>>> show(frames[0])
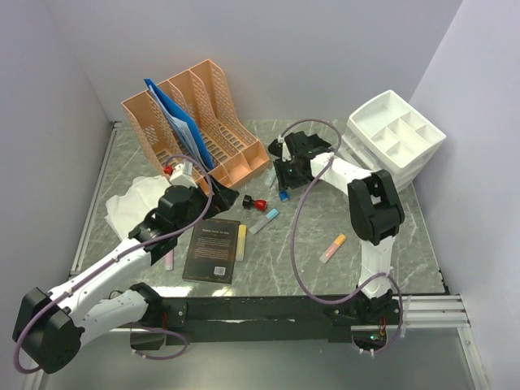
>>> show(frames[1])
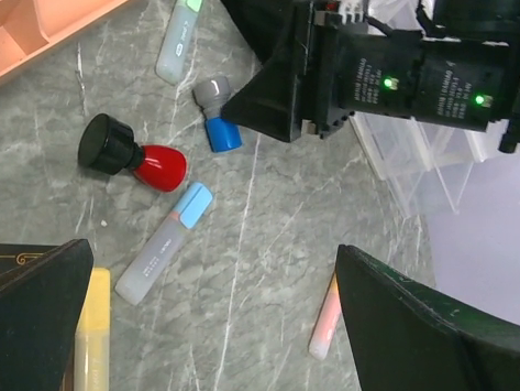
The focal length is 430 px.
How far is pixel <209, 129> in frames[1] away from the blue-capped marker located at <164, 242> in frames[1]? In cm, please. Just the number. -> 12.0
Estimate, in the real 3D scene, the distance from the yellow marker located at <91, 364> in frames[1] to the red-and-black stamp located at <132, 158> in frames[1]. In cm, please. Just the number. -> 14.3
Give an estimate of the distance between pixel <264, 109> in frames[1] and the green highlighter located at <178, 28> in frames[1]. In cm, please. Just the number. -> 11.3
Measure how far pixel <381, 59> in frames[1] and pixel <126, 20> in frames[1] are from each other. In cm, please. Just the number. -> 21.0
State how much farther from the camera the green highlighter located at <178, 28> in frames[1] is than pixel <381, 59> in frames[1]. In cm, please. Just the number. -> 7.8
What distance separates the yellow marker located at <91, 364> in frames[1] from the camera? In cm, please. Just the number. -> 27.6
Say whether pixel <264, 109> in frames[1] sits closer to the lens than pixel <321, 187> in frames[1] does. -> yes
